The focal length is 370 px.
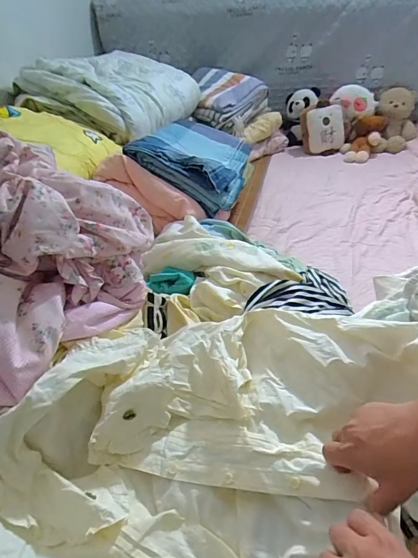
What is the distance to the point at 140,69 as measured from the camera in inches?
50.95

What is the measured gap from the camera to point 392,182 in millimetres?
1304

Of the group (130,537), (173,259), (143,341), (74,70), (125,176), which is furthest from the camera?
(74,70)

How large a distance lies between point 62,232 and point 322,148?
1.35 metres

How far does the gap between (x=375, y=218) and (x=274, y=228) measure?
0.31m

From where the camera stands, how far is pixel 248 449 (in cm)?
46.2

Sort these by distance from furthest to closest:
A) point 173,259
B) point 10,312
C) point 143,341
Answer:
point 173,259, point 143,341, point 10,312

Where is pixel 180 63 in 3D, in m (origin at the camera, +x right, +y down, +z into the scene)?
(-0.134, -0.998, 1.733)

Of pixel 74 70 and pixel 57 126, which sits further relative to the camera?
pixel 74 70

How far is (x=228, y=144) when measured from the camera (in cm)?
112.3

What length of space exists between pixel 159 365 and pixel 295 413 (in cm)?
19.9

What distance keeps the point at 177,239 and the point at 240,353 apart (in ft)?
1.06

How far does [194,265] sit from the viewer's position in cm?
77.3

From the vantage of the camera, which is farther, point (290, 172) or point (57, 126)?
point (290, 172)

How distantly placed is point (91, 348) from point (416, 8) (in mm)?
1853

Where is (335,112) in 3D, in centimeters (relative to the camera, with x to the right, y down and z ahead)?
(49.9, -65.8, 148.3)

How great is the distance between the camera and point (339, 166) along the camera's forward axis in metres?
1.46

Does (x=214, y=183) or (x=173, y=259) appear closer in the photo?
(x=173, y=259)

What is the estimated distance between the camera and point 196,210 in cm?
88.8

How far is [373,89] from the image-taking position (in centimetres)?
156.6

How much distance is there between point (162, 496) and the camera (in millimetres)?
476

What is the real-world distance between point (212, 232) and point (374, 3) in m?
1.36

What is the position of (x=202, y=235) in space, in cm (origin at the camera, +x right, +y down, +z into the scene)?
(-1.3, -9.3, 80.7)
